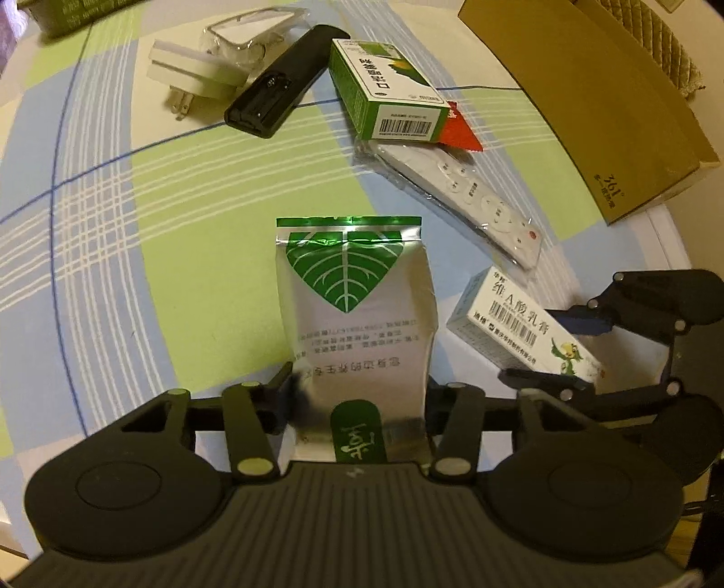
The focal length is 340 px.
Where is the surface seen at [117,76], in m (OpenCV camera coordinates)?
(-0.213, -0.189, 0.198)

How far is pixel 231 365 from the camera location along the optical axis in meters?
0.168

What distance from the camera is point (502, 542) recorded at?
3.9 cm

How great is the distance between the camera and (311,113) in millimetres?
226

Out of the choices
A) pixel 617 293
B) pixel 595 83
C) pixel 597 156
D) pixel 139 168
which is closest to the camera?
pixel 617 293

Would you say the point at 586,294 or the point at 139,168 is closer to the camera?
the point at 139,168

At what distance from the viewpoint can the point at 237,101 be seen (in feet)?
0.659

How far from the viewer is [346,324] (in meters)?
0.116

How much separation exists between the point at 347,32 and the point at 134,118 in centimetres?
21.5

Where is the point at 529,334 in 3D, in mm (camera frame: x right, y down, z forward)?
(103, 28, 183)

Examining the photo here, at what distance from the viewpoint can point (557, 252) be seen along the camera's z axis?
241 millimetres

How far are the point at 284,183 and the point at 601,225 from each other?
0.969 ft

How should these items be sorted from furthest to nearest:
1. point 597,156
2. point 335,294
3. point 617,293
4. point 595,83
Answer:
point 597,156 > point 595,83 > point 617,293 > point 335,294

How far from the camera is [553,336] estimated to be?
0.607 feet

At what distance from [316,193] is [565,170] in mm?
251

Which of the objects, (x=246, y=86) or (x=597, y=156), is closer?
(x=246, y=86)

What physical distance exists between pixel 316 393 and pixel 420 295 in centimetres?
5.1

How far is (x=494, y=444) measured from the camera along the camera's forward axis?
0.182m

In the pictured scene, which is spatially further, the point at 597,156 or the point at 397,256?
the point at 597,156

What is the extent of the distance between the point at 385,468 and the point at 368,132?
0.605 ft

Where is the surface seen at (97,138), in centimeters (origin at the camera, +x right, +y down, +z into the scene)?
(-19.8, -11.4, 18.1)

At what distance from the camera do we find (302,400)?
117mm

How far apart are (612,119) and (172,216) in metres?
0.369
